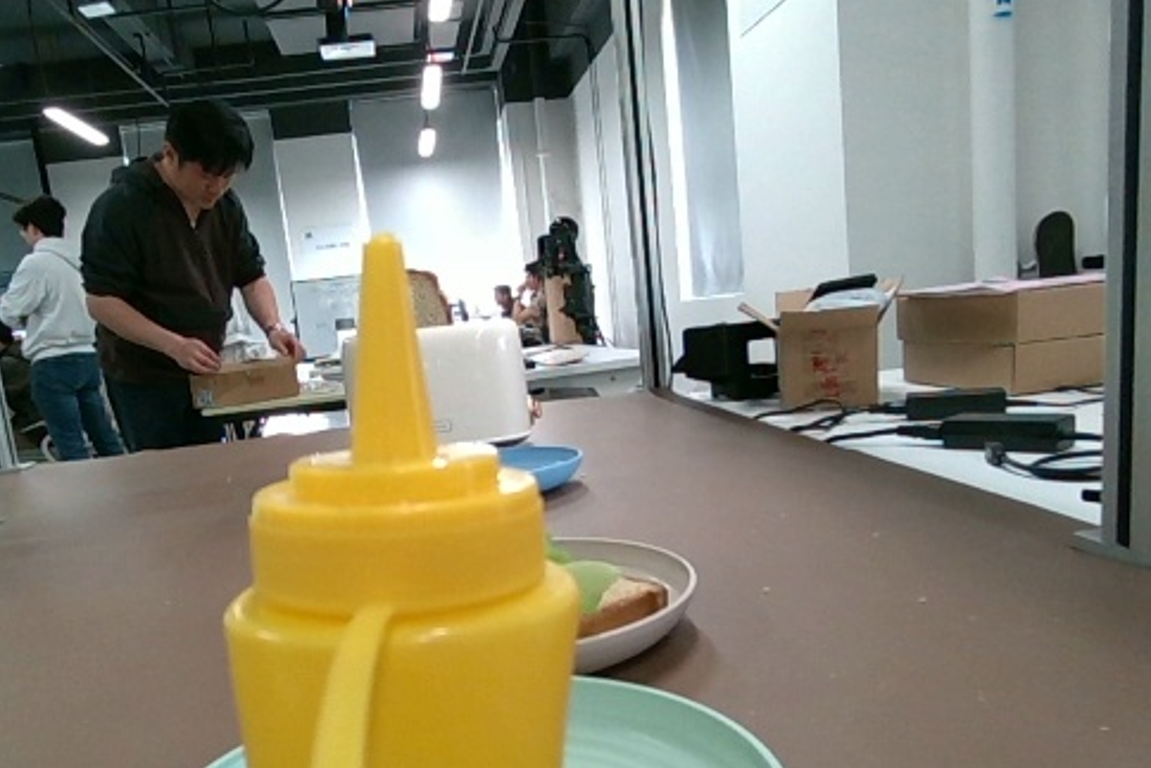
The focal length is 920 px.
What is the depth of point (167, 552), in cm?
79.9
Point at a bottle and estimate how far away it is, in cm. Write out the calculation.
Pixel: (403, 752)
Edge pixels: (229, 649), (571, 649)
Span in the image = 571 - 229 = 342 px
Actual span ~ 3.7 cm
Depth = focal length * actual span / span in the image = 920 * 3.7 / 342 = 10.0 cm
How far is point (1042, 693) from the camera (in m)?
0.365
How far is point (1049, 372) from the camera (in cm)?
119.0
